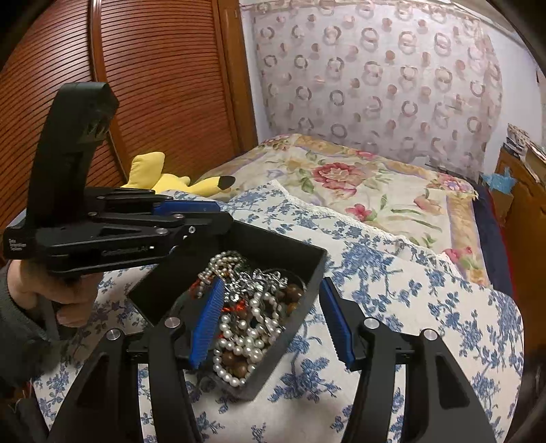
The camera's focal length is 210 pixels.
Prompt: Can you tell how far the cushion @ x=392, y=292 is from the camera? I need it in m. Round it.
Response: Maybe 0.18 m.

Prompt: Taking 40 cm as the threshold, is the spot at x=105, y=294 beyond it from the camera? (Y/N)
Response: N

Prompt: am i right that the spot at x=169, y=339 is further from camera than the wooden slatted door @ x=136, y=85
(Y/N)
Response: N

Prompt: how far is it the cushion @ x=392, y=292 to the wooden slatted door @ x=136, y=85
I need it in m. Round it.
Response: Close to 1.02 m.

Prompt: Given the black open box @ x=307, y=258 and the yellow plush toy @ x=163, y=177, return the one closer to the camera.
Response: Going with the black open box.

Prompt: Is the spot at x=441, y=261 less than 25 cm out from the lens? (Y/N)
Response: N

